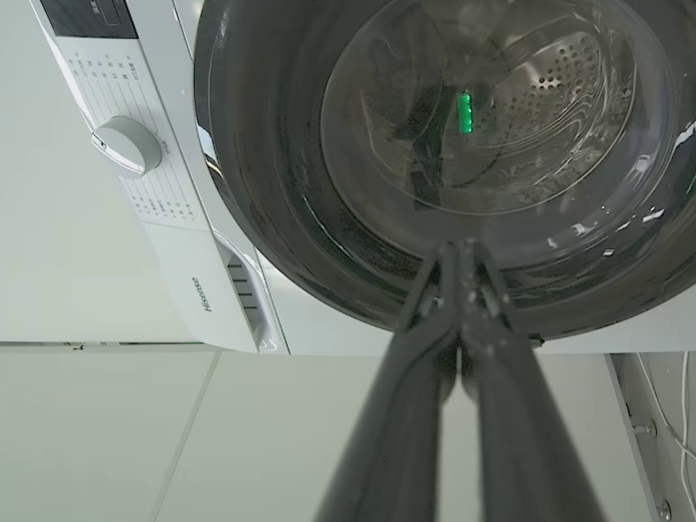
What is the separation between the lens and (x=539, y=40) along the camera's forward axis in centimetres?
36.3

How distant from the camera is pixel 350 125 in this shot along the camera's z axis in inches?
16.45

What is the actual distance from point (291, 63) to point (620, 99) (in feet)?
0.902

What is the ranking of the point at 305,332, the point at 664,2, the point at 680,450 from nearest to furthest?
1. the point at 664,2
2. the point at 305,332
3. the point at 680,450

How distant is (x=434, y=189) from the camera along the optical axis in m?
0.477

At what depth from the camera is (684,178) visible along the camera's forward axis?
37.5 centimetres

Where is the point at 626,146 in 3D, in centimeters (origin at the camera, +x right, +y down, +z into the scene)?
(25.4, -10.6, 40.6)

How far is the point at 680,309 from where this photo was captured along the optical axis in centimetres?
49.5

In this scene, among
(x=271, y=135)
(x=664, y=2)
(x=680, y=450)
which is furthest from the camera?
(x=680, y=450)

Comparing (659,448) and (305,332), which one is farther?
(659,448)

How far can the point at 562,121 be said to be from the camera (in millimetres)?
419

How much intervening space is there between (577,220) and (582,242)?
0.024m

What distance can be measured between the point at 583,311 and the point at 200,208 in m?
0.411

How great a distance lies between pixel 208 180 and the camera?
505 millimetres

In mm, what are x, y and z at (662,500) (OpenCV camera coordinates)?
(791, 620, 1142)

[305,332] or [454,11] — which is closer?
[454,11]

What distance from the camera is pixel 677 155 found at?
0.369 metres

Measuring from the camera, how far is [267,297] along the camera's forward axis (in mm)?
580

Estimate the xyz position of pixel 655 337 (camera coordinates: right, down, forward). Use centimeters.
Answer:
(36.0, 9.4, 52.6)

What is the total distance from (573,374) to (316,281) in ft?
3.988

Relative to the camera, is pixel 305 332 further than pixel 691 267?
Yes

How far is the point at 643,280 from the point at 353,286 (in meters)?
0.293

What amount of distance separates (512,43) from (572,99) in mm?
81
